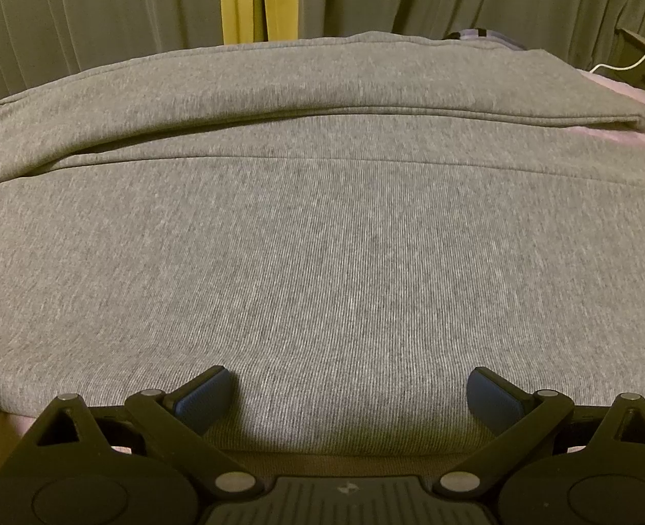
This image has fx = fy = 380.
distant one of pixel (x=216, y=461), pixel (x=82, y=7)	pixel (x=82, y=7)
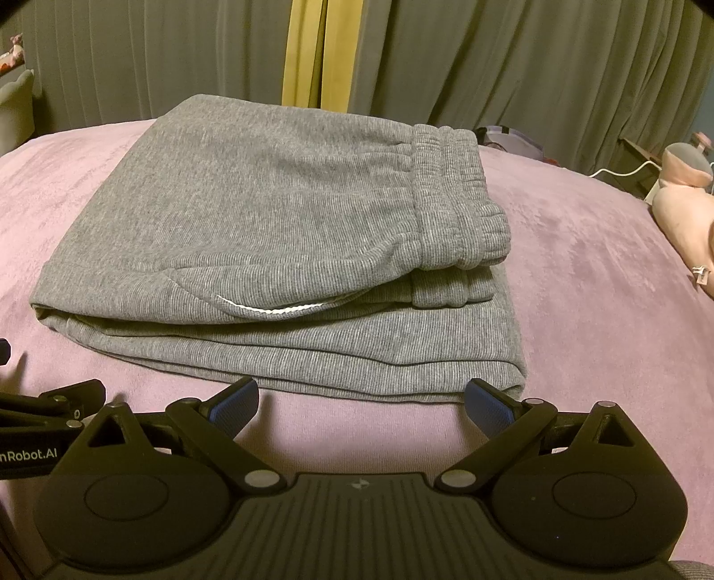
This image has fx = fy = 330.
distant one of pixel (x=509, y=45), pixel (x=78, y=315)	pixel (x=509, y=45)
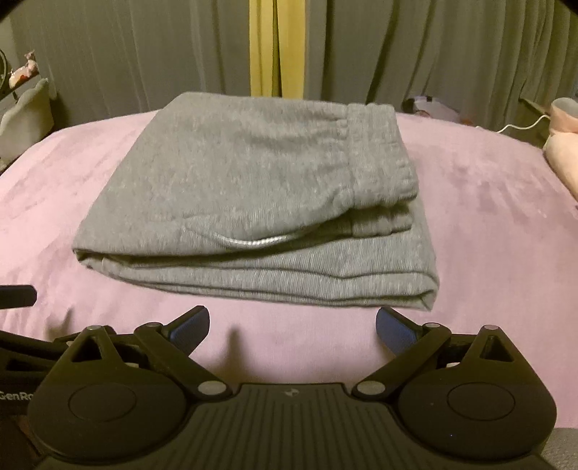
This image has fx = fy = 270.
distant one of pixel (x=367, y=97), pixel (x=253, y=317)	pixel (x=367, y=97)
